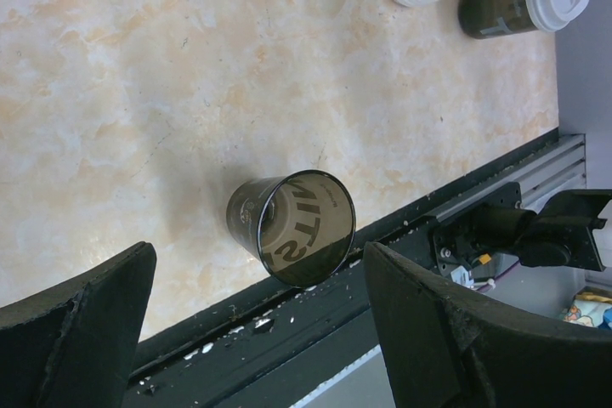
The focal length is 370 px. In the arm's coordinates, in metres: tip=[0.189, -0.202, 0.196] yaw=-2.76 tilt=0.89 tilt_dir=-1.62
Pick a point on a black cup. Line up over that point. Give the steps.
Black cup: at (290, 212)
Spot straight below the gripper: (157, 210)
Error right in the picture ≈ 0.121 m
Error up in the picture ≈ -0.005 m
Picture right, in the arm's axes = (cos(yaw), sin(yaw)) = (cos(-2.76), sin(-2.76)) = (-0.928, -0.372)
Picture up, in the arm's axes = (-sin(yaw), cos(yaw)) = (0.372, -0.928)
Move = error right · picture right + error up · picture up = 0.121 · (-0.928, -0.372) + (-0.005) · (0.372, -0.928) = (-0.114, -0.040) m
Goal = tip + move = (0.189, -0.202) + (-0.114, -0.040) = (0.075, -0.242) m
Length of the move = √((-0.114)² + (-0.040)²) = 0.121 m
Lined up before the move (within 0.02 m)? 0.121 ≥ 0.02, so no
